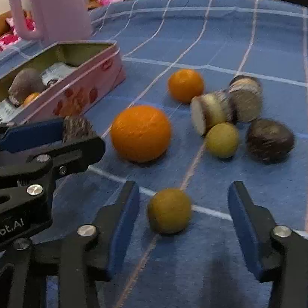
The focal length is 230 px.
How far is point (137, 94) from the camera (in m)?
0.250
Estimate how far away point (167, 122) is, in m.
0.170
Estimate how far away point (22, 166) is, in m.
0.089
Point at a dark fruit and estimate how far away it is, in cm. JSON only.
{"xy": [269, 140], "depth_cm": 15.2}
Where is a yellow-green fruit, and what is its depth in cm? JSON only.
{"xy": [221, 140], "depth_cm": 16.2}
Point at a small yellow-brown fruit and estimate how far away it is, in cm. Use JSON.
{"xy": [169, 211], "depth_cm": 12.0}
